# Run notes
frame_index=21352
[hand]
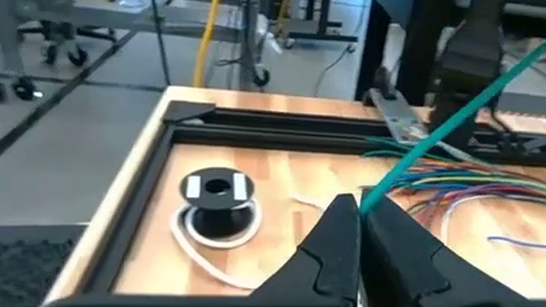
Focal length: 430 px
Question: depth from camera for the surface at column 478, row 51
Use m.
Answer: 0.49 m.

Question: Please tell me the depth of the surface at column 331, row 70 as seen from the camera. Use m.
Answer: 3.03 m.

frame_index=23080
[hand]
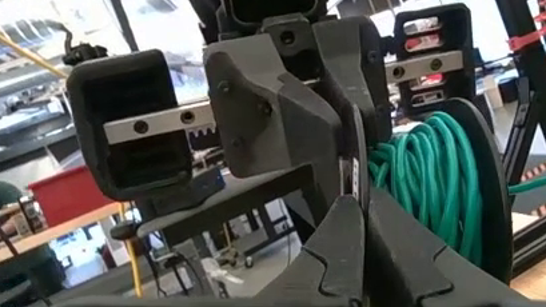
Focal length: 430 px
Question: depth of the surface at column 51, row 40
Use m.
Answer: 3.97 m.

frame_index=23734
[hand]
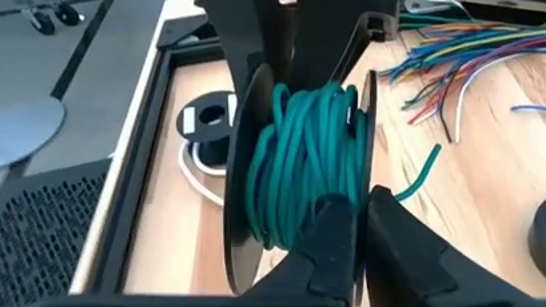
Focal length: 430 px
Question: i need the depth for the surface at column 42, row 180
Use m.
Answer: 0.71 m.

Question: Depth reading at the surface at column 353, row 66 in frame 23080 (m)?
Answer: 0.17 m.

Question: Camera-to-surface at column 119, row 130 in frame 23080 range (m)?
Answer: 0.19 m.

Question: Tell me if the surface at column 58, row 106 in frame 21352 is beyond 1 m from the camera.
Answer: Yes.

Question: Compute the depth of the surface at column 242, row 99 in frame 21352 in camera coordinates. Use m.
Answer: 0.67 m.

